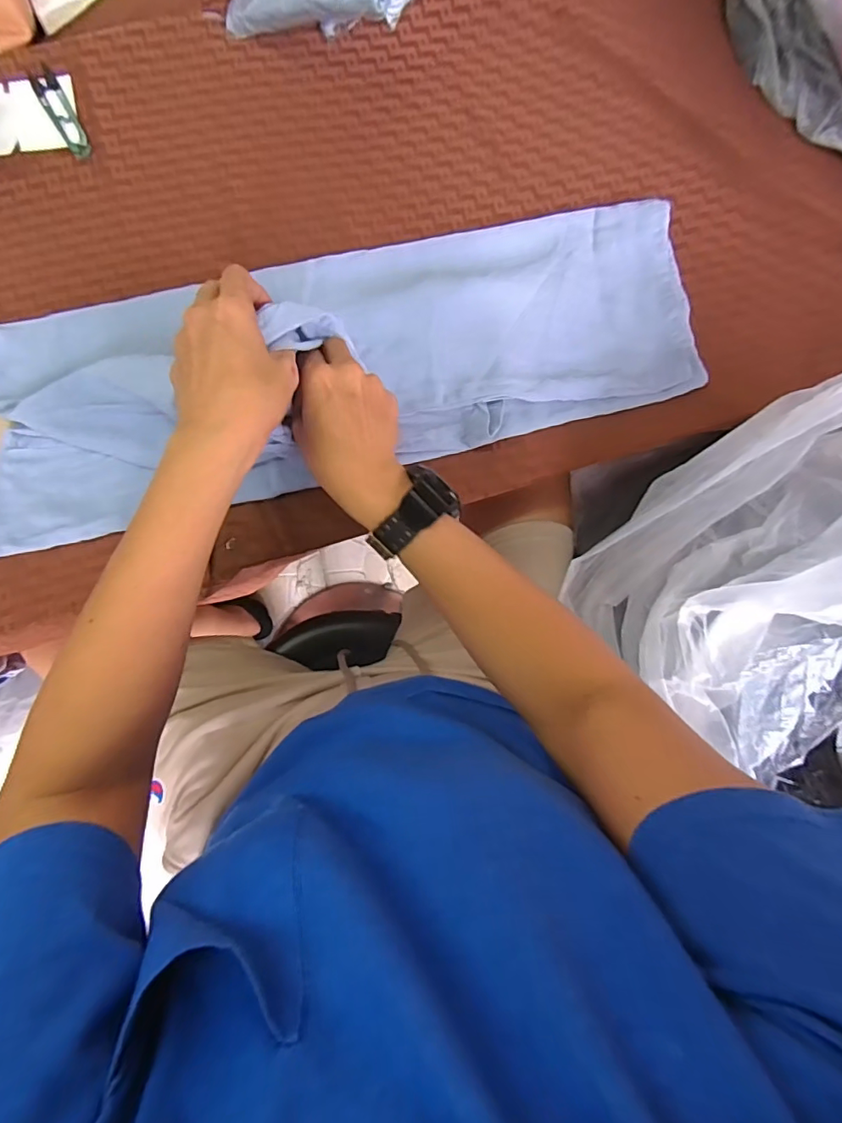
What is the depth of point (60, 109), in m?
0.486
